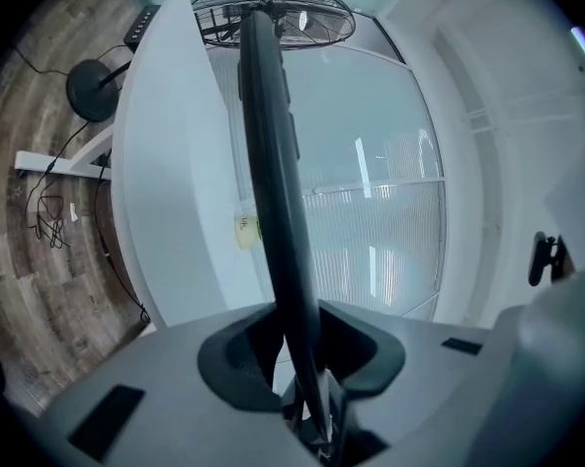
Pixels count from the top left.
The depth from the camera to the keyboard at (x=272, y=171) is 2.8 inches.
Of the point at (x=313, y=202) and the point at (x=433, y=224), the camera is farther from the point at (x=433, y=224).
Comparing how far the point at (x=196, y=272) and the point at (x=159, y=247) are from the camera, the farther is the point at (x=196, y=272).
